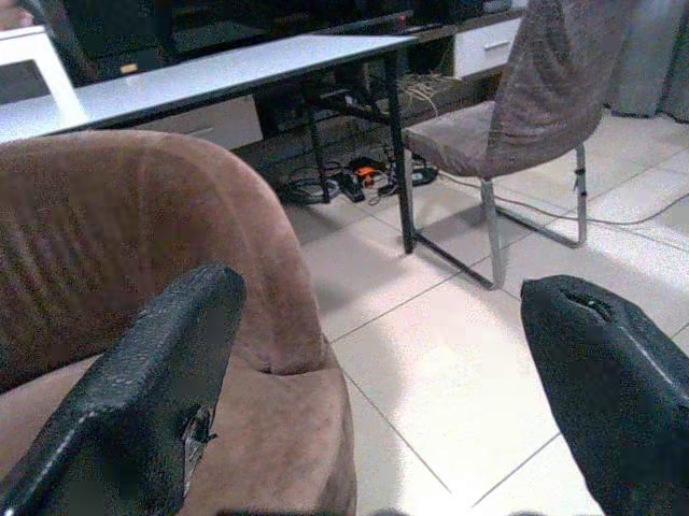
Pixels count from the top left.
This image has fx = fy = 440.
> the camera and the spot at x=562, y=364 less than 7 inches apart? Reply YES or NO.
YES.
> The spot at x=548, y=158 is how far from the camera, in inches? Just the number.
45.1
> Of the two, the spot at x=275, y=363 and the spot at x=487, y=498, which one is farther back?
spot at x=487, y=498
> How far away does the spot at x=275, y=364 sit from the point where this was shot, in inches? Just the number.
25.5
> Relative to the camera, is the spot at x=452, y=416 farther off than the spot at x=451, y=282? Reply YES or NO.
NO.
